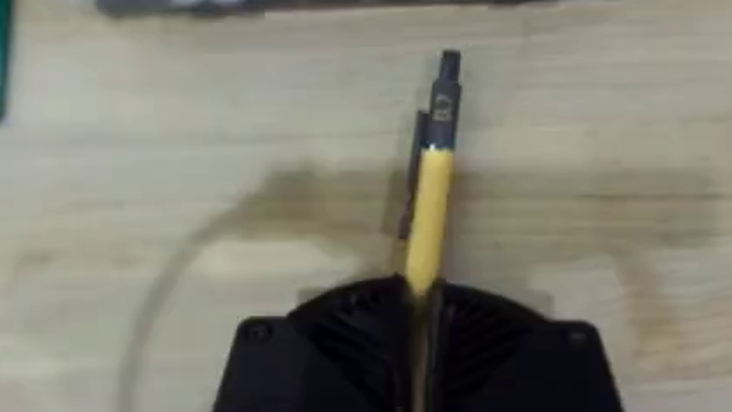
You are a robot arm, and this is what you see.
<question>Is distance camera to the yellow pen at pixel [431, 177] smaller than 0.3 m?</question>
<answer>yep</answer>
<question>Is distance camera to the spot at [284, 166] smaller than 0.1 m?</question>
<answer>nope</answer>
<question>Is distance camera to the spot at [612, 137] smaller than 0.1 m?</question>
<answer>nope</answer>
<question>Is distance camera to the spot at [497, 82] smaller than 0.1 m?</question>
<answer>nope</answer>
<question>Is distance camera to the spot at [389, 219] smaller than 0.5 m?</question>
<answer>yep</answer>
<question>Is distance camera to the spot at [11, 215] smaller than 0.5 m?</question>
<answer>yep</answer>
